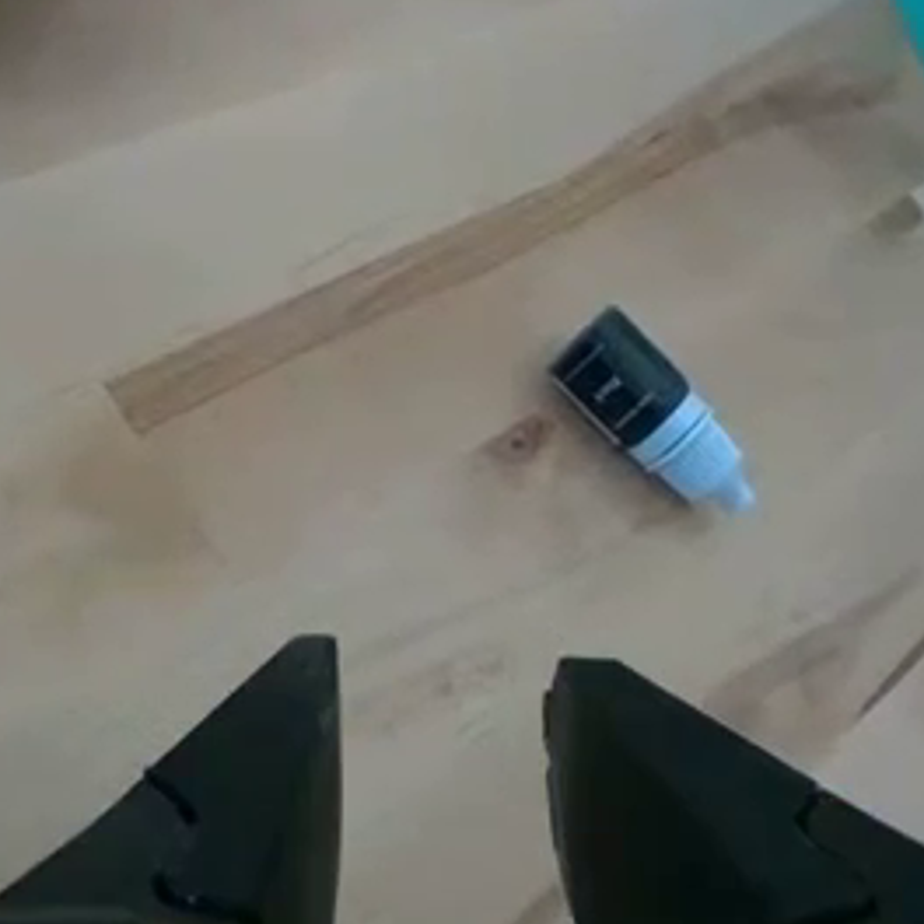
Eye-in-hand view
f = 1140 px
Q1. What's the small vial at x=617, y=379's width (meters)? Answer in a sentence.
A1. The breadth of the small vial at x=617, y=379 is about 0.017 m.

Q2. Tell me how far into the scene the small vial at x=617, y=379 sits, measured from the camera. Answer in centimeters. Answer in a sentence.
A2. In camera coordinates, the small vial at x=617, y=379 has a depth of 22.3 cm.

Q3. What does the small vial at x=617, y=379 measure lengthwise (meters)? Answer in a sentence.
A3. In the real world, the longest dimension of the small vial at x=617, y=379 is about 0.049 m.

